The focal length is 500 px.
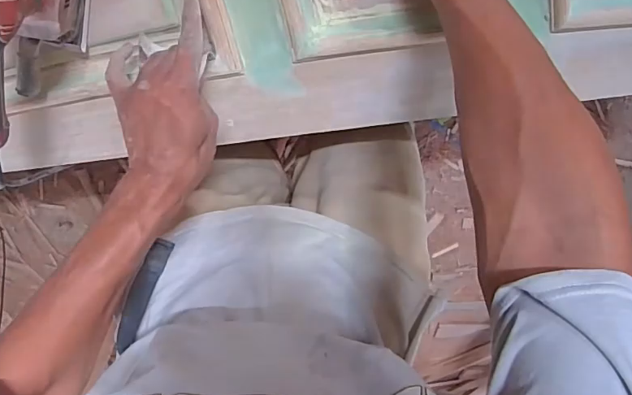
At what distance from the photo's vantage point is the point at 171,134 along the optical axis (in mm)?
413

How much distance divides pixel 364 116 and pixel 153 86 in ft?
0.753

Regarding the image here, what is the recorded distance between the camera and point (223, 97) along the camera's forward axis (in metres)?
0.525

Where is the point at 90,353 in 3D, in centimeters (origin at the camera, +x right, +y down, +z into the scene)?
(-18.9, 14.1, 38.9)

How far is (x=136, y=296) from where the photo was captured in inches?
19.54

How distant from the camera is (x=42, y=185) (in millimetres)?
1569

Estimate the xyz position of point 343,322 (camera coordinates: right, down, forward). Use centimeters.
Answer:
(3.2, 12.7, 50.8)

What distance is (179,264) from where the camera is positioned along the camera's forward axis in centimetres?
52.6

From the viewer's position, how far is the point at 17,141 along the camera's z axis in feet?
1.844

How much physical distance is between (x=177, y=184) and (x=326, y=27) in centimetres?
21.5

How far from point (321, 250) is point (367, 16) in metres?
0.249

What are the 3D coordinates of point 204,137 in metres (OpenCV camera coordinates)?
(-0.098, -0.053, 0.434)

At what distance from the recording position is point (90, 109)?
52.8cm

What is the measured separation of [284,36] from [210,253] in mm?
240

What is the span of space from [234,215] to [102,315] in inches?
8.29

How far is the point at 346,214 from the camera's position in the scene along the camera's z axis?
0.604m

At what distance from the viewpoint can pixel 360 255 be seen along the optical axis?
1.873 ft
